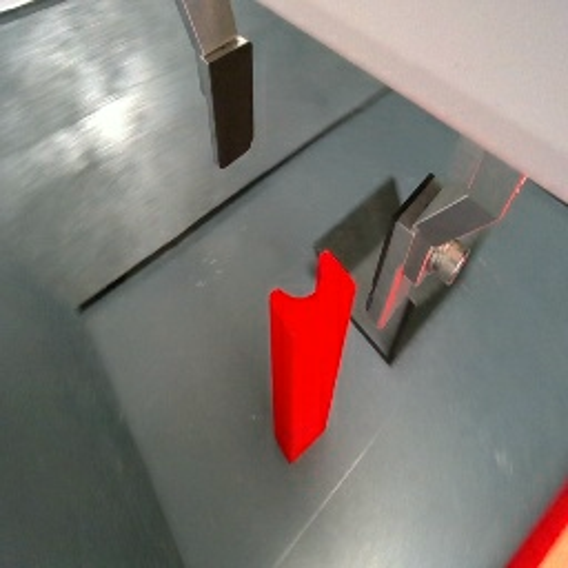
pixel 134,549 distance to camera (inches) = 9
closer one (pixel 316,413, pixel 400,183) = pixel 316,413
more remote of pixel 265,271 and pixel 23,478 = pixel 265,271
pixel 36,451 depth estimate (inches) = 9
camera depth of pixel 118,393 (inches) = 12
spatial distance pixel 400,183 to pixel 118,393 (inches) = 14
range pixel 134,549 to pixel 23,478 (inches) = 3
